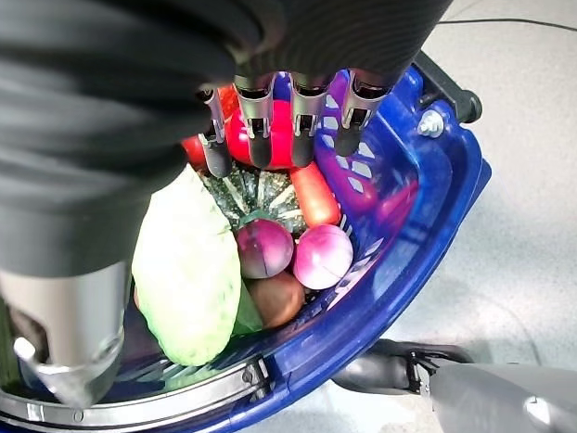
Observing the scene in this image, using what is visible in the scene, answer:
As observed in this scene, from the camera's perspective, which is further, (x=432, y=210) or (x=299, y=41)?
(x=432, y=210)

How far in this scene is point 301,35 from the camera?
6.6cm

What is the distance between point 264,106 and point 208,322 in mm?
167

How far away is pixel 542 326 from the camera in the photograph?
0.458 m

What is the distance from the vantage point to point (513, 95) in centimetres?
58.2

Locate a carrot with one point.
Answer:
(314,197)

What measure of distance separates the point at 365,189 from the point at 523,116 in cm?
47.2

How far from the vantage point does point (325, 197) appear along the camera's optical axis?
0.353m

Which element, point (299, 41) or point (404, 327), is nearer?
point (299, 41)

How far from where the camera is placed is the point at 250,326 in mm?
249

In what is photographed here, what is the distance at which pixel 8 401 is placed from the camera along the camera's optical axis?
0.154 m

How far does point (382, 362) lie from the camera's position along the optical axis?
428 mm

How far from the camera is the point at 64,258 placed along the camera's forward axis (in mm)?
50

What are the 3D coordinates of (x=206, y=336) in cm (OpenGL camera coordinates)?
(-6.3, -9.2, -22.2)

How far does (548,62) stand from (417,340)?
600mm

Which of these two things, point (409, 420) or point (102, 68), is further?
point (409, 420)

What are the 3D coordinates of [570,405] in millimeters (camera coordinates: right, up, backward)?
(131, -88, -137)

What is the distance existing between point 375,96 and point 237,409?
0.509 ft

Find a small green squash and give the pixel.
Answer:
[264,200]
